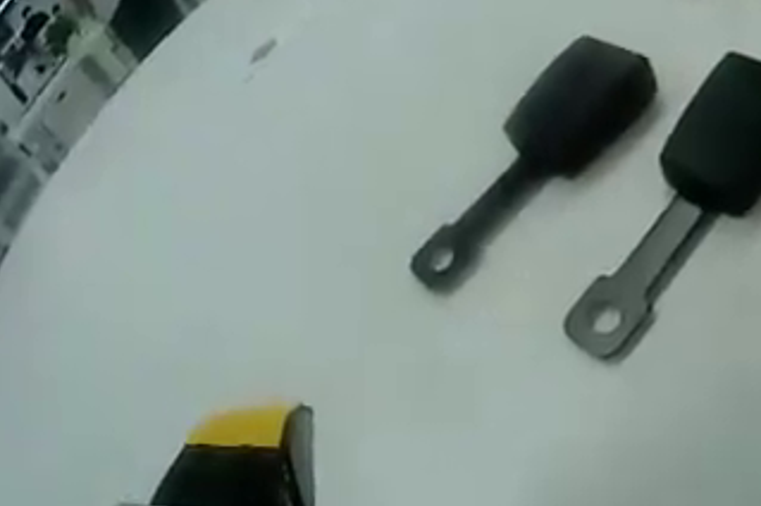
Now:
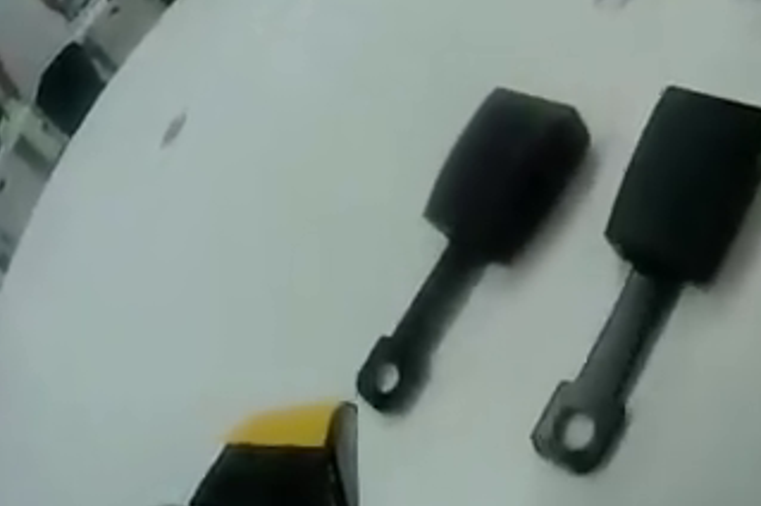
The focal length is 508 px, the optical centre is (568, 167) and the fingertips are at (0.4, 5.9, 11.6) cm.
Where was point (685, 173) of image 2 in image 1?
[734, 118]
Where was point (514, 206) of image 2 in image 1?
[584, 130]
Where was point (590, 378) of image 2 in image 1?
[625, 277]
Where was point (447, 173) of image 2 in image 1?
[529, 97]
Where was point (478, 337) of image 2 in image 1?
[532, 234]
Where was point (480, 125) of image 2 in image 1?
[565, 62]
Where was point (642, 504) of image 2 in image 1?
[659, 393]
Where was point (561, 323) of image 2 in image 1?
[608, 230]
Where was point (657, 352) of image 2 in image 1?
[688, 265]
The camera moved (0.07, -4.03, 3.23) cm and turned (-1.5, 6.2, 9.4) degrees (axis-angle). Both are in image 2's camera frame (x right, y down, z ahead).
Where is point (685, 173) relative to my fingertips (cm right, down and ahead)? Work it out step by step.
Same point in image 1: (734, 118)
Lens distortion: small
Corrected for the turn = (734, 118) rotated by (1.5, -6.2, -9.4) degrees = (665, 85)
Parallax in y = 85 - 173 = -88 px
Pixels from centre = 85 - 167 = -82 px
Depth = (focal length * move down - pixels from centre * move ahead) / parallax = (508 * (-4.03) - (-82) * 3.23) / (-88) = (-2047.24 - (-264.86)) / (-88) = -1782.38 / (-88) = 20.3 cm
Right of the camera: about 4.8 cm
Down from the camera: about 0.2 cm
Offset = (right, down, depth) - fingertips = (4.8, 0.2, 20.3) - (0.4, 5.9, 11.6) = (4.4, -5.7, 8.7) cm
Between the fingers? no
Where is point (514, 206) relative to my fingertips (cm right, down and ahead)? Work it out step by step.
Same point in image 1: (584, 130)
Lens distortion: small
Corrected for the turn = (584, 130) rotated by (1.5, -6.2, -9.4) degrees = (522, 119)
Parallax in y = 119 - 206 = -87 px
Pixels from centre = 119 - 167 = -48 px
Depth = (focal length * move down - pixels from centre * move ahead) / parallax = (508 * (-4.03) - (-48) * 3.23) / (-87) = (-2047.24 - (-155.04)) / (-87) = -1892.2 / (-87) = 21.7 cm
Right of the camera = (x - centre x) * depth / focal length = (514 - 568) * 21.7 / 508 = -2.3 cm
Down from the camera = (y - centre y) * depth / focal length = (206 - 167) * 21.7 / 508 = 1.7 cm
Offset = (right, down, depth) - fingertips = (-2.3, 1.7, 21.7) - (0.4, 5.9, 11.6) = (-2.7, -4.2, 10.1) cm
Between the fingers? no
